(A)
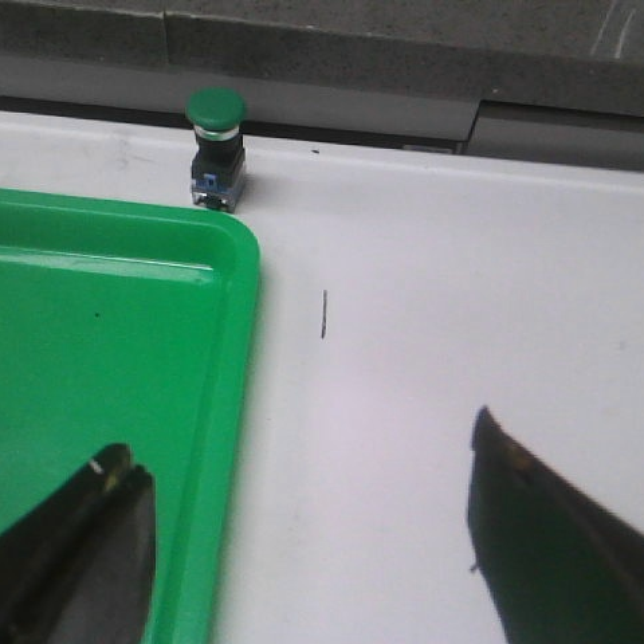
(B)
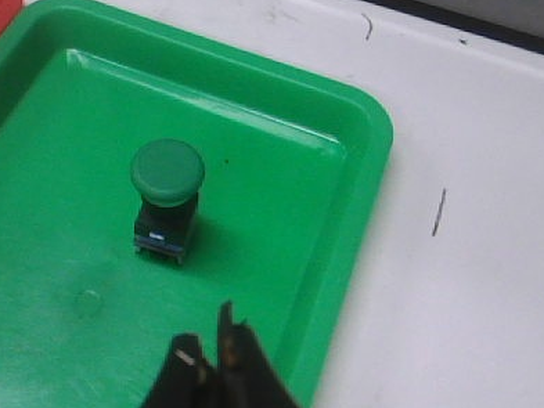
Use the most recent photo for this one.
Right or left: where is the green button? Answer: left
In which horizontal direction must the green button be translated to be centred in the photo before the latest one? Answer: right
